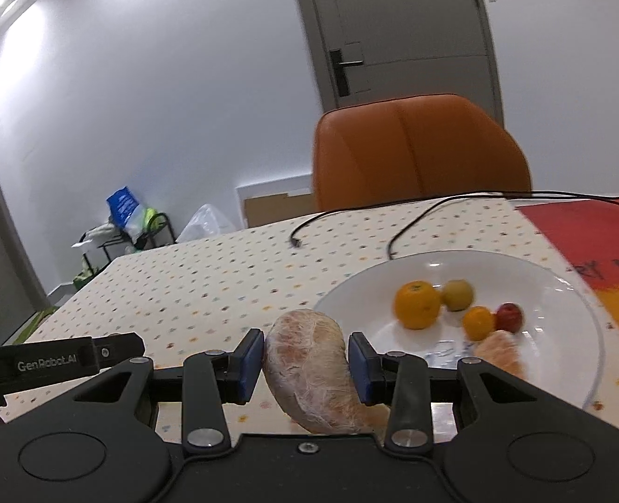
Query: Please tell me whether the plate seen at x=355, y=291 or the surface at x=494, y=352 is farther from the camera.
Result: plate seen at x=355, y=291
Query: depth of the surface at x=69, y=279 relative to the surface at x=43, y=351, how much more
Measure in cm. Digits only.
Result: 218.3
Query: Along the viewing direction, how far away is the peeled segment seen at x=313, y=371? Measure in cm. Digits only.
Result: 11.5
Query: Is the surface at x=536, y=338 less than 40 centimetres from the camera?
Result: Yep
